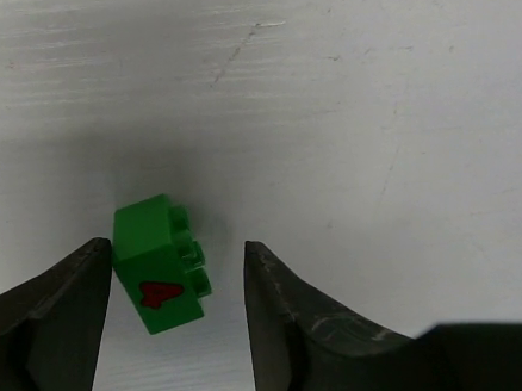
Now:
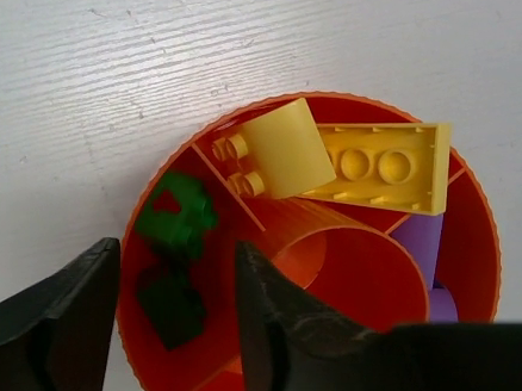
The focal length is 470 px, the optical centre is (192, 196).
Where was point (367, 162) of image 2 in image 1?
out of view
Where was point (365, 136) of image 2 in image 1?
out of view
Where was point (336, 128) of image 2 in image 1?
out of view
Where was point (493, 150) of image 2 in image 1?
out of view
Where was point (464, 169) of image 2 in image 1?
out of view
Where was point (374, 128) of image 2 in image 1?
out of view
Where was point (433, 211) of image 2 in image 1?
out of view
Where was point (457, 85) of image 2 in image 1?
out of view
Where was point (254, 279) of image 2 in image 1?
on the gripper
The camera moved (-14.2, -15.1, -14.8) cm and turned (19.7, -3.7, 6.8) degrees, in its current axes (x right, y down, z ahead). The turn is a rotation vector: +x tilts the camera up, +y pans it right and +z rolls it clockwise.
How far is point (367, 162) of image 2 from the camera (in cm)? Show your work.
Same point in image 1: out of view, so can't triangulate
Depth ≈ 17.7 cm
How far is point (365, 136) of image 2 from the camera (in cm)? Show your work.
Same point in image 1: out of view, so can't triangulate
Depth ≈ 17.5 cm
